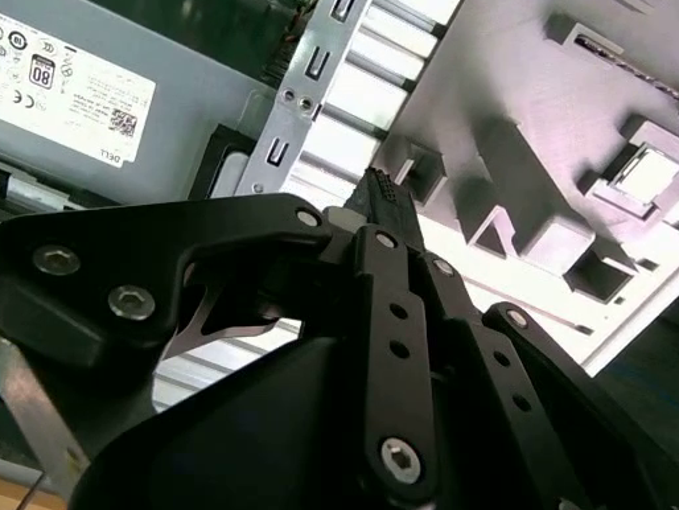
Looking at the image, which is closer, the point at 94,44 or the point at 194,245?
the point at 194,245

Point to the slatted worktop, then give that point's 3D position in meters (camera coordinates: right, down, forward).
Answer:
[375, 50], at (0.024, -0.135, 0.342)

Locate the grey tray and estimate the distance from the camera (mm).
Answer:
[540,110], 354 mm

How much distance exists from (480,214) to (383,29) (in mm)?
142

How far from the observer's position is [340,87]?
14.04 inches

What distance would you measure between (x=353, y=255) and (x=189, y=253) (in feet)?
0.131

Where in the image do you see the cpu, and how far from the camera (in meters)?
(649, 175), 0.363 meters

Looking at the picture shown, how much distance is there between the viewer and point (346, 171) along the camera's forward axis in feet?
1.285

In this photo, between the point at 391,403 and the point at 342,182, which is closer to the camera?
the point at 391,403

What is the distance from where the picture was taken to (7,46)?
0.640ft

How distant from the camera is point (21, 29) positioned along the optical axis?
192mm

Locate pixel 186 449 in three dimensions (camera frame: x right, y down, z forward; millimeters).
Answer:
(-18, 23, 63)

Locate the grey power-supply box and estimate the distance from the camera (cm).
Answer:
(79, 4), 18.7 cm

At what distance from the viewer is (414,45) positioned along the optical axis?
33.9 centimetres

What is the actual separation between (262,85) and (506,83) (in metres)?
0.209

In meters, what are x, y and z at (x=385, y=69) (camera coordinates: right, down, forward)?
(0.031, -0.125, 0.349)

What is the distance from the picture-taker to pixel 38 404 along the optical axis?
74mm

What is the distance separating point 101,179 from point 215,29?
139 mm

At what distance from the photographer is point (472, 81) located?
34.5 cm

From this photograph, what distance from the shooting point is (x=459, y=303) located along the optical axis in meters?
0.120

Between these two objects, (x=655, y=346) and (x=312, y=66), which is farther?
(x=655, y=346)
